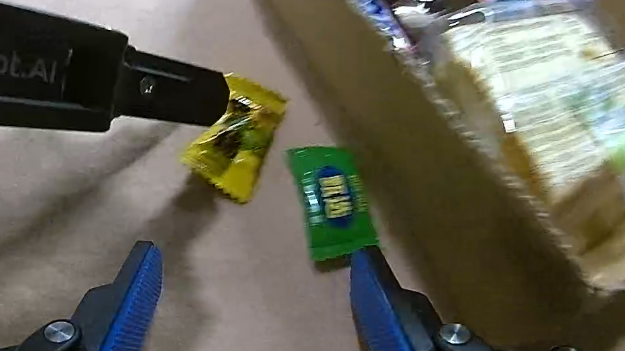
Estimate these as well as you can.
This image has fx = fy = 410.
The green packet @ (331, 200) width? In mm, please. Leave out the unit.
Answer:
23
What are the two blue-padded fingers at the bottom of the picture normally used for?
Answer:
Gripping and picking up objects.
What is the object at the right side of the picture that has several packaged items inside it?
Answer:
It is an open cardboard box.
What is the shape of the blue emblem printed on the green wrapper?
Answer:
The blue emblem is oval.
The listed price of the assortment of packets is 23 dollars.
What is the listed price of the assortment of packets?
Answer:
23 dollars.
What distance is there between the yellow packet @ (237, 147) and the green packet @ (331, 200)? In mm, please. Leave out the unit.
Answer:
39
